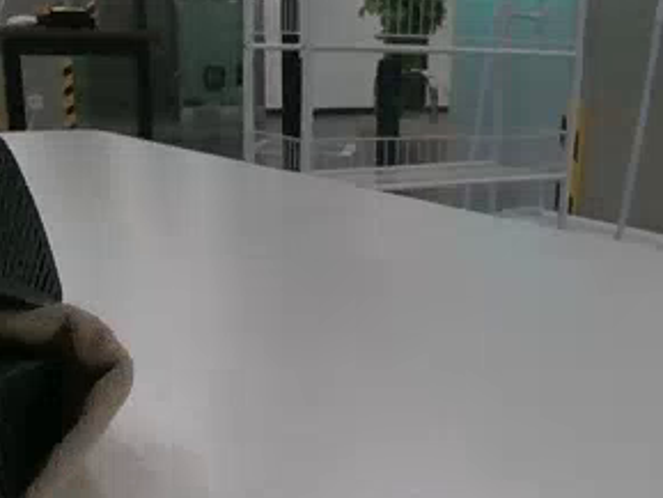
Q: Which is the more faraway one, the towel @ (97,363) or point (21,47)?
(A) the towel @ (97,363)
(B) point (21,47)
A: (B) point (21,47)
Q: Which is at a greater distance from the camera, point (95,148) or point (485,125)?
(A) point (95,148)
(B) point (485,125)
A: (B) point (485,125)
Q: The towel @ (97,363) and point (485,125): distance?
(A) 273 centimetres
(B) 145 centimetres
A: (A) 273 centimetres
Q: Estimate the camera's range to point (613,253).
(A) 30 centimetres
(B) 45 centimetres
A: (B) 45 centimetres
